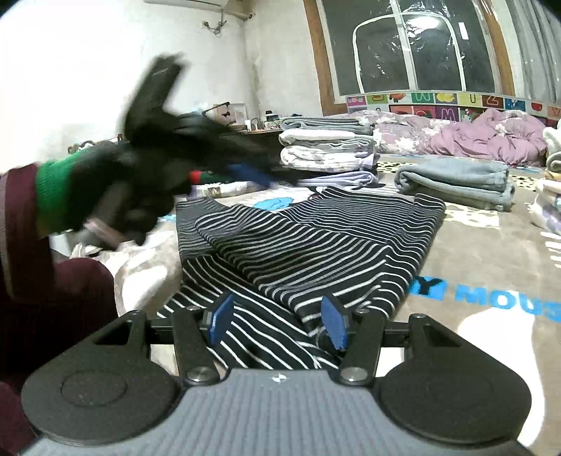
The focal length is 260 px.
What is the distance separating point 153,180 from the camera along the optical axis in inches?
7.81

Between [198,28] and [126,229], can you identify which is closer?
[126,229]

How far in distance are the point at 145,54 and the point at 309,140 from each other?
1748 mm

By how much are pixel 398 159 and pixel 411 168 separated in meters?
0.699

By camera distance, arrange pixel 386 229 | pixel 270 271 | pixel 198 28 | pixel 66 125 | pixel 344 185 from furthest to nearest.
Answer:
pixel 198 28 → pixel 66 125 → pixel 344 185 → pixel 386 229 → pixel 270 271

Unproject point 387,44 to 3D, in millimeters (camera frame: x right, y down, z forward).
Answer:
(786, -1382, 1369)

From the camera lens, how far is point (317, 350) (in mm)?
160

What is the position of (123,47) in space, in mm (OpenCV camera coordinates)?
(-1127, -1388, 1275)

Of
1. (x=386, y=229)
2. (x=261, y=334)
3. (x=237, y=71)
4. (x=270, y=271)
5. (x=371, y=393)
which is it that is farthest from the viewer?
(x=237, y=71)

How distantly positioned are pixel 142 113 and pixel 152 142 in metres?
0.029

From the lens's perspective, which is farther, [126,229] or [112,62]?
[112,62]

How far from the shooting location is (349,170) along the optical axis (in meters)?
0.629

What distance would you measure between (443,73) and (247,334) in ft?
6.253

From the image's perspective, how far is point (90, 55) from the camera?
1108mm

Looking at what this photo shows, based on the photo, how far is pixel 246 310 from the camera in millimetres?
209

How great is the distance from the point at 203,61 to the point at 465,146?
2055mm

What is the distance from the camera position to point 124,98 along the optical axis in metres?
1.419

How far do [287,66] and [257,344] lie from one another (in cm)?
239.1

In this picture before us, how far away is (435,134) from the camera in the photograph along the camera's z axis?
46.48 inches

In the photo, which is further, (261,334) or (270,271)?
(270,271)

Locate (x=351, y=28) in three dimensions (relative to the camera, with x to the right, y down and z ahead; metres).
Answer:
(0.572, -1.599, 1.474)

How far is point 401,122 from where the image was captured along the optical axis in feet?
4.604

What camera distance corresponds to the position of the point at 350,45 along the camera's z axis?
5.084 feet
